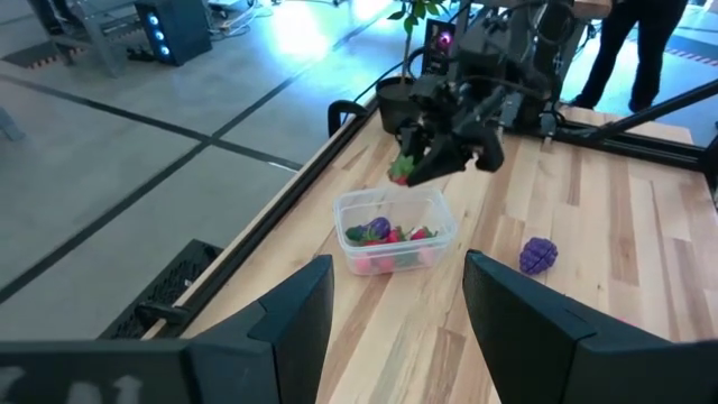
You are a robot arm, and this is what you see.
Comparing the spot at (85,65) and the spot at (450,81), the more distant object is the spot at (85,65).
Judging by eye, the spot at (654,246) is 617 millimetres from the camera.
The distance from the spot at (654,246) to the spot at (338,97) is 2469 millimetres.
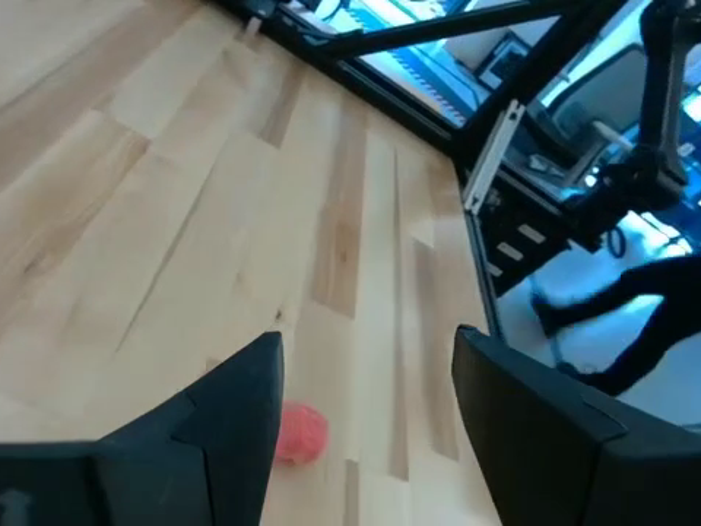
Comparing the spot at (0,393) and the spot at (47,124), the more distant object is the spot at (47,124).
Judging by eye, the spot at (428,103) is 816 millimetres from the camera.
The distance from the spot at (346,298) to the spot at (0,393) is 219 millimetres.
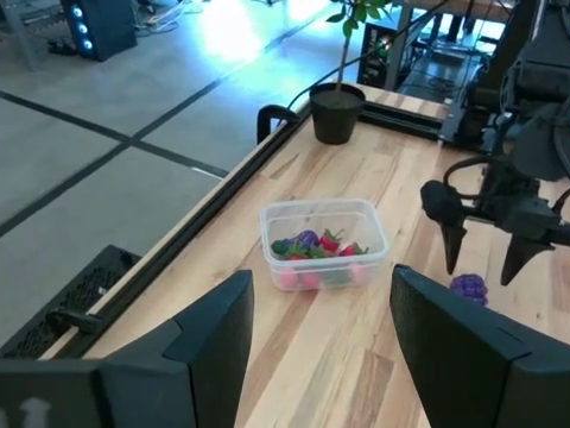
Comparing the spot at (105,326) and the spot at (36,196), the more distant object is the spot at (36,196).
Judging by eye, the spot at (196,239) is 642 millimetres from the camera.
The distance from the spot at (36,196) to the spot at (130,125) is 788 millimetres.
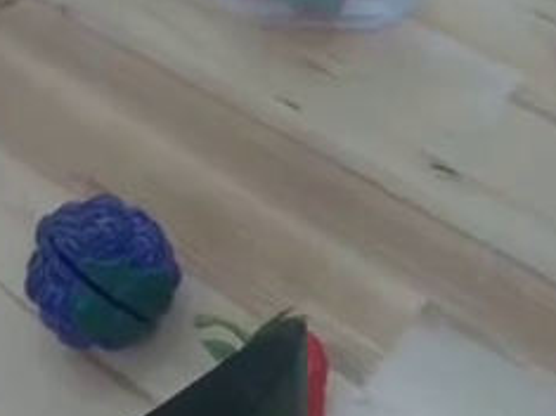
Comparing the spot at (152,138) and the spot at (443,294), the more distant object is the spot at (152,138).
Judging by eye, the spot at (308,206) is 318 millimetres from the camera.
The distance from the spot at (110,294) to the spot at (308,206) is 96 millimetres.
